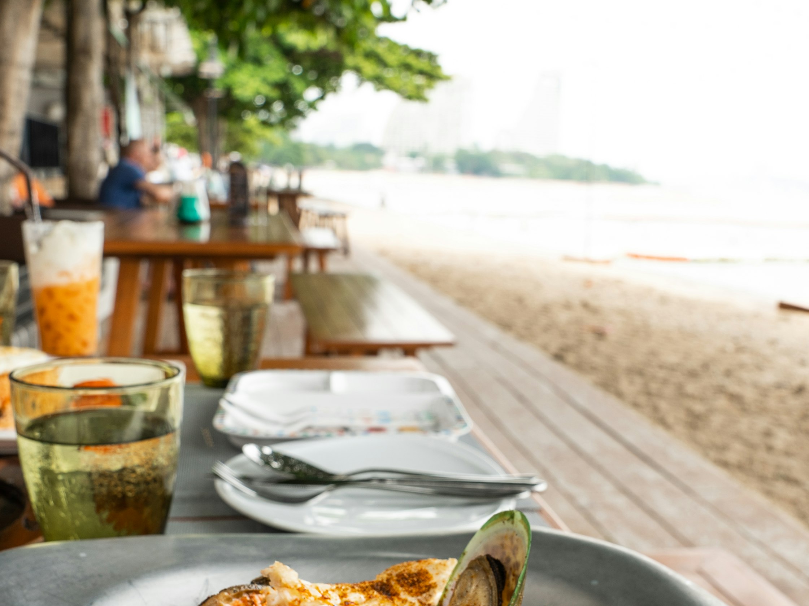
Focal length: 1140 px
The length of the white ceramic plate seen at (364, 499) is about 5.8 inches.
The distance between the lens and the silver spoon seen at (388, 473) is 23.1 inches.
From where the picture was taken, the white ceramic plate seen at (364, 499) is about 22.6 inches away.
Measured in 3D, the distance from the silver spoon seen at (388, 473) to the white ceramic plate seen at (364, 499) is 0.8 inches.
